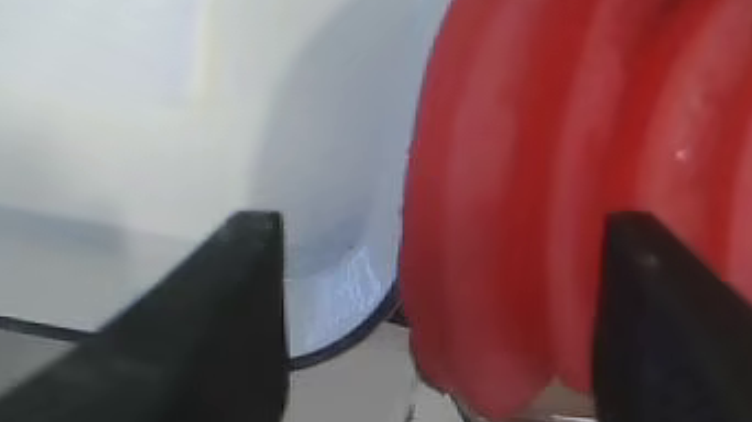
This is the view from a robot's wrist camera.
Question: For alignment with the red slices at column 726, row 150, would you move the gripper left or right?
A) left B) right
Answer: B) right

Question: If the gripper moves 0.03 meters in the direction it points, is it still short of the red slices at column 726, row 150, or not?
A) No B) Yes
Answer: B) Yes

